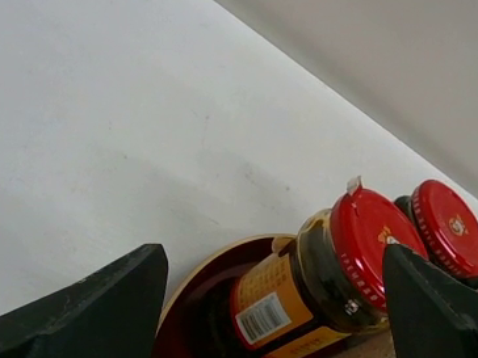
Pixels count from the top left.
(1) How far is it from the fingertips to the red-lidded jar at pixel (314, 295)? Tell me briefly.
Solution: Close to 9.8 cm.
